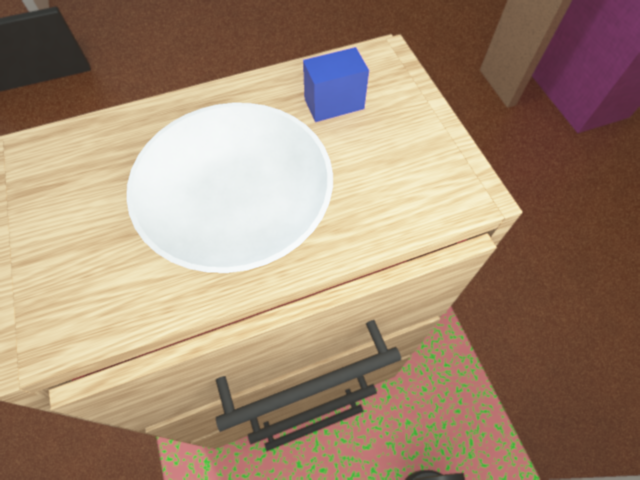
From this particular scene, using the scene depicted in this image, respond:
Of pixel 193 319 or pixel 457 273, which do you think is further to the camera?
pixel 457 273

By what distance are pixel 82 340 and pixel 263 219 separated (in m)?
0.126

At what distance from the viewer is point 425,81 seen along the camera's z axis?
351 millimetres

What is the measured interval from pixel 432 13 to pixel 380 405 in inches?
78.68

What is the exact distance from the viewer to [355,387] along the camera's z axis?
643 millimetres

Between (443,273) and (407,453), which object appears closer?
(443,273)

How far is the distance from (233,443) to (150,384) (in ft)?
1.475

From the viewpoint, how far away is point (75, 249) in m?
0.283

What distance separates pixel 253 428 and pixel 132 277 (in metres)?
0.253

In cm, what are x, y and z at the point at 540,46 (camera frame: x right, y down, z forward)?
(78.0, -68.4, 158.0)

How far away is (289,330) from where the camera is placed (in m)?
0.291

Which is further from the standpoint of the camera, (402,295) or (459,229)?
(402,295)

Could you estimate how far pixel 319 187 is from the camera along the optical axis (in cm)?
28.2

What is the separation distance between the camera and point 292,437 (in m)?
0.595

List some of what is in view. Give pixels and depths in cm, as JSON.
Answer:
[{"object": "block", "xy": [335, 84], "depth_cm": 30.6}]

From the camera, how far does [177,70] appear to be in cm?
194.1

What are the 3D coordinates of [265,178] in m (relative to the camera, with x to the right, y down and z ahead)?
(-0.037, -0.042, 0.303)

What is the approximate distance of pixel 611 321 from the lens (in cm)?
142.4
